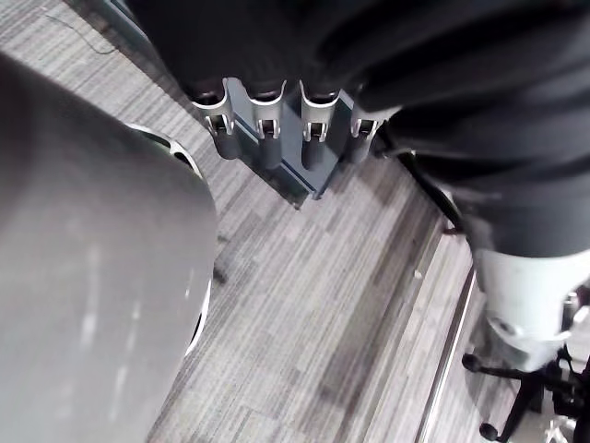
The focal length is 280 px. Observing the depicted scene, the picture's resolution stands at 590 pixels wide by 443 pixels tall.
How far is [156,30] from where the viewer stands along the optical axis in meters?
0.070

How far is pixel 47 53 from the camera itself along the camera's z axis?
48.6 cm

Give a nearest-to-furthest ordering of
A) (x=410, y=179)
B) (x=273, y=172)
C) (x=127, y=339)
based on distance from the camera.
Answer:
(x=127, y=339), (x=273, y=172), (x=410, y=179)

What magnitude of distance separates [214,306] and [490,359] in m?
1.134

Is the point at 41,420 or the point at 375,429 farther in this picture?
the point at 375,429

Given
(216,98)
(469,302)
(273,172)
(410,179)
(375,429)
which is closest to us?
(216,98)

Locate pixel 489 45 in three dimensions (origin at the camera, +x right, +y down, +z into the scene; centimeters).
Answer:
(3.2, -3.2, 4.9)

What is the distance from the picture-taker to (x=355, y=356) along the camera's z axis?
798 mm

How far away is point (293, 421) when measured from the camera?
688mm

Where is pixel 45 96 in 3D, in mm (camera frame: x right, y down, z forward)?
(-62, -32, 67)

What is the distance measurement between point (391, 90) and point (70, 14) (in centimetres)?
72.4

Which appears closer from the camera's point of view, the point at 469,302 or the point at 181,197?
the point at 181,197

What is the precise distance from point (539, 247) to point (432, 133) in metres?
0.045

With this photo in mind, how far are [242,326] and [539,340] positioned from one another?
605 millimetres

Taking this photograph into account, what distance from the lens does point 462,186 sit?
0.243 feet

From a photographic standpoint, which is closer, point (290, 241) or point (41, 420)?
point (41, 420)

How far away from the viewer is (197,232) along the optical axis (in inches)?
4.81

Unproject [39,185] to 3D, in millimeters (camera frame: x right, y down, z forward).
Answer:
(-57, -9, 60)

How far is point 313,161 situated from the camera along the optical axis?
6.50 inches

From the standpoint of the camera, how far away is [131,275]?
0.084m

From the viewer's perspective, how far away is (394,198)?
0.919m

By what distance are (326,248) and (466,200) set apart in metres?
0.696
